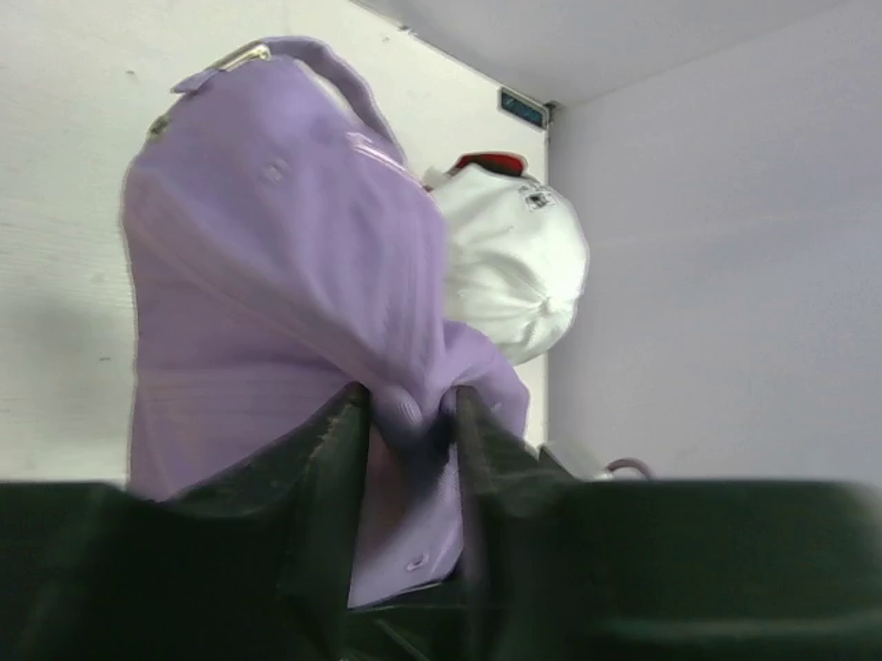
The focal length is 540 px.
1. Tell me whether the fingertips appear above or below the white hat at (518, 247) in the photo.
below
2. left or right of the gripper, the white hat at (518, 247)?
right
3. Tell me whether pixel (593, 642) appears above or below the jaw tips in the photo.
below
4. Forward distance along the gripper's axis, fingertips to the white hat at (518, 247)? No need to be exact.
9 in
